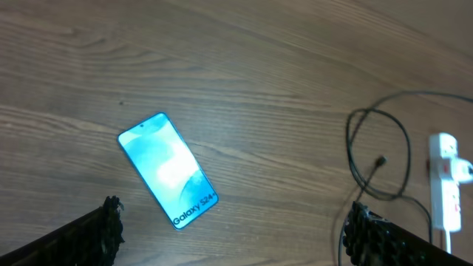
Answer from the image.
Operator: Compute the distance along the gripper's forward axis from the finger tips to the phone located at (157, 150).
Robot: 22.3 cm
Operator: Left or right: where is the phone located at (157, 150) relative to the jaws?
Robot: left
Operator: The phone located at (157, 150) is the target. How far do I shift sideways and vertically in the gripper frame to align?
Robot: 11.3 cm left; 9.8 cm down
